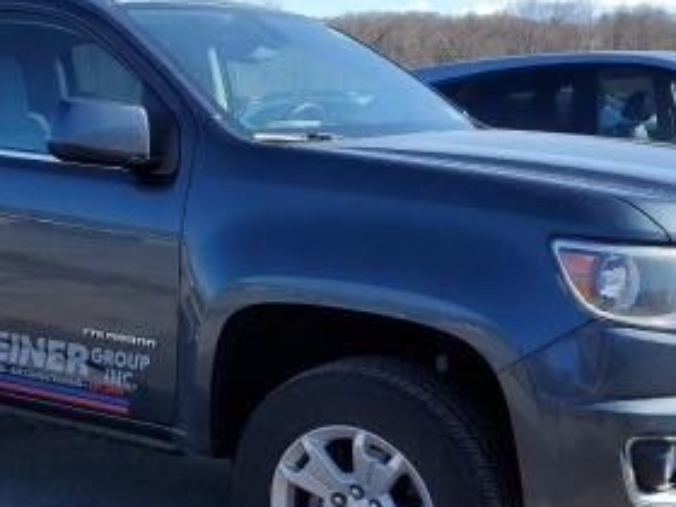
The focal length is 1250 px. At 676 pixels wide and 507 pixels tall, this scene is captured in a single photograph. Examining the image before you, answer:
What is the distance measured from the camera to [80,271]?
13.2 feet

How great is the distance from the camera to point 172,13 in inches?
177

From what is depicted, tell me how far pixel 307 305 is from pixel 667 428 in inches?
41.0

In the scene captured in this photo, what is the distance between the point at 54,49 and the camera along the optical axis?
172 inches

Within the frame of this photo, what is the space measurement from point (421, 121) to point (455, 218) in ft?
4.17

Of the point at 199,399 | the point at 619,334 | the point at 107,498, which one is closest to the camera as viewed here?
the point at 619,334

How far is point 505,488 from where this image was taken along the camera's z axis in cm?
343

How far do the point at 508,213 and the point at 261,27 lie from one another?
1.77 m

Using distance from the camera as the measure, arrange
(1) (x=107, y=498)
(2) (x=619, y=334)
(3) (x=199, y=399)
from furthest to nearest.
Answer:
(1) (x=107, y=498) → (3) (x=199, y=399) → (2) (x=619, y=334)

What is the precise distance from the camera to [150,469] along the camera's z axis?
5338mm

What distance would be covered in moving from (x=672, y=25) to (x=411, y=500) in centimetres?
3993

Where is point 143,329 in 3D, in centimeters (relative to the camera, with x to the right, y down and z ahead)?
(-62, 24, 395)

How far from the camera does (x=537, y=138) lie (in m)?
4.36

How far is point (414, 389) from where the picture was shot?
11.4 feet

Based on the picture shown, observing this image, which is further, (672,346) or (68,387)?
(68,387)

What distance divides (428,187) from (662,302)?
687 millimetres

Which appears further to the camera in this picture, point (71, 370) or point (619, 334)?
point (71, 370)

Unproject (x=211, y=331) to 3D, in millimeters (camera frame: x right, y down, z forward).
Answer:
(-384, 238, 3782)

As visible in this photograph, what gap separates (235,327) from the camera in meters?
3.81

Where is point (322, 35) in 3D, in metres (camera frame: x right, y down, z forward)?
(-0.07, -0.88, 5.15)

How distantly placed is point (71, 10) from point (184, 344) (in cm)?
128

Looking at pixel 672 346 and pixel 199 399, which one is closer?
pixel 672 346

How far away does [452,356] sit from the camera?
3621 mm
